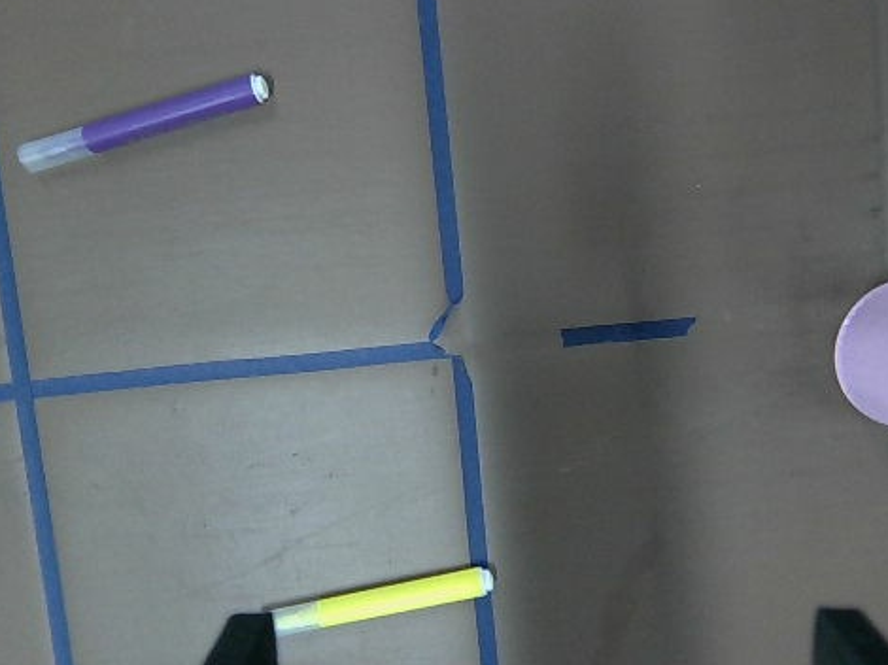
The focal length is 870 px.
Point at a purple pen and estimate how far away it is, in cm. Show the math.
Location: (231, 95)
Endpoints: (20, 160), (269, 84)
Span in pixels = sqrt((269 - 20)**2 + (160 - 84)**2) = 260 px
Physical span ~ 14.0 cm
Distance from the camera = focal length * physical span / span in pixels = 870 * 14.0 / 260 = 46.8 cm
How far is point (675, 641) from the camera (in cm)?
49.9
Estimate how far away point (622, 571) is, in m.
0.495
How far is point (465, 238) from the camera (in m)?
0.474
